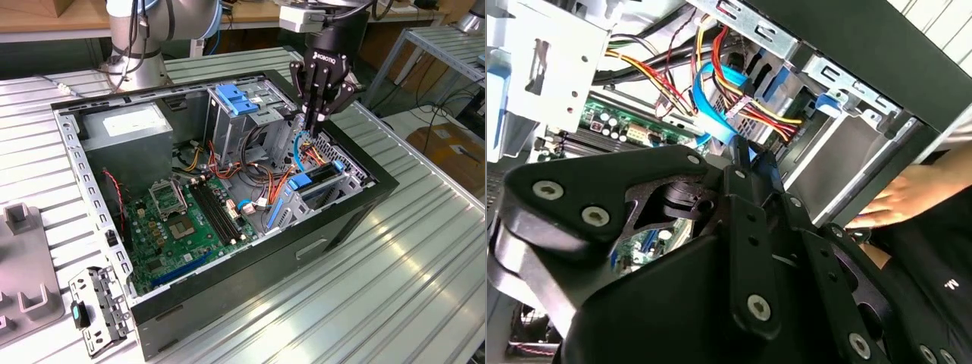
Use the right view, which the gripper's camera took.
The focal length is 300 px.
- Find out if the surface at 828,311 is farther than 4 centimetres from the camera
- yes
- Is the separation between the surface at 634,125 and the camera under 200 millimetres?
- no
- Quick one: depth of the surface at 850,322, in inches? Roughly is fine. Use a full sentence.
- Relative to the camera, the surface at 850,322 sits at a depth of 3 inches.
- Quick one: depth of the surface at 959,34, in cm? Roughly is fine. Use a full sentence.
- The distance from the camera to the surface at 959,34 is 35 centimetres.
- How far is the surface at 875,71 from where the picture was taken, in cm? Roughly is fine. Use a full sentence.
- The distance from the camera to the surface at 875,71 is 17 centimetres.
